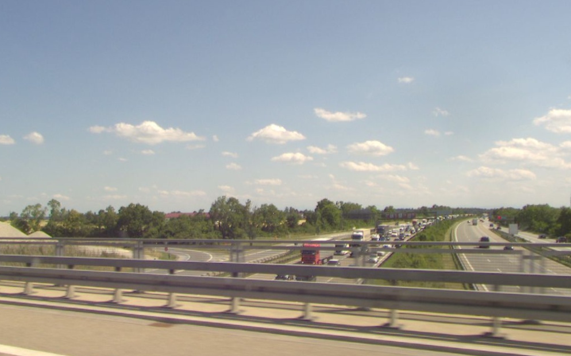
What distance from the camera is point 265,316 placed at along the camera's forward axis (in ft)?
30.1

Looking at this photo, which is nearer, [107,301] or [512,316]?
[512,316]

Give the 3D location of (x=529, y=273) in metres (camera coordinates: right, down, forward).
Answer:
(3.38, 1.32, 8.36)

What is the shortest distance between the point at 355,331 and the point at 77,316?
4.86 metres

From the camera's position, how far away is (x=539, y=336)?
25.4 ft

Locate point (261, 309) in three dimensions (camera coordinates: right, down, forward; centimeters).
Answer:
(-42, 220, 969)

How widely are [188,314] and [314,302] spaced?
2.27 m

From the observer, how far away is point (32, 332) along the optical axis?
305 inches

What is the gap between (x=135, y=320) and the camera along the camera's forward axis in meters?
9.10

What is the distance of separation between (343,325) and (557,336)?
9.02 ft

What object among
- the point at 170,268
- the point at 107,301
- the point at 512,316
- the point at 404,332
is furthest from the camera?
the point at 107,301

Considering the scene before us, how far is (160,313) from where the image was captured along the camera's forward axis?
939 centimetres

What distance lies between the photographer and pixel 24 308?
1026 centimetres

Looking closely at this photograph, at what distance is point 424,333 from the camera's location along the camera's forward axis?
791 centimetres

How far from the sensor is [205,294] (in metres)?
9.28

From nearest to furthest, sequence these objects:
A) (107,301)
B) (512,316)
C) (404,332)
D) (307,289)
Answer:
(512,316) → (404,332) → (307,289) → (107,301)

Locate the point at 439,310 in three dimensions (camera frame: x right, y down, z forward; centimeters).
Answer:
(201, 169, 767)

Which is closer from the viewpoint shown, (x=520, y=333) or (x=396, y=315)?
(x=520, y=333)

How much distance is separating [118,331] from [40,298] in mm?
3801

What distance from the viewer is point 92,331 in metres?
7.99

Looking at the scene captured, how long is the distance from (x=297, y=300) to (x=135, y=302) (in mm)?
3661

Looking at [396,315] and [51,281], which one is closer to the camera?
[396,315]

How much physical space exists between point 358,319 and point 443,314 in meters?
1.50
